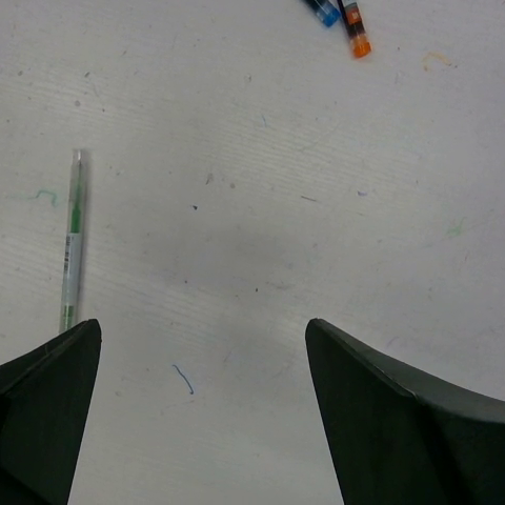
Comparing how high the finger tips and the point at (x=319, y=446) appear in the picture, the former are higher.
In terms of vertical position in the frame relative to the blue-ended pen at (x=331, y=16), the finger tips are further down.
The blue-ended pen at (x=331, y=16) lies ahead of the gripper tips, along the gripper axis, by 17.7 centimeters.
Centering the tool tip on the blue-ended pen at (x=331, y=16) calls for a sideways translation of 7.4 centimeters to the right.
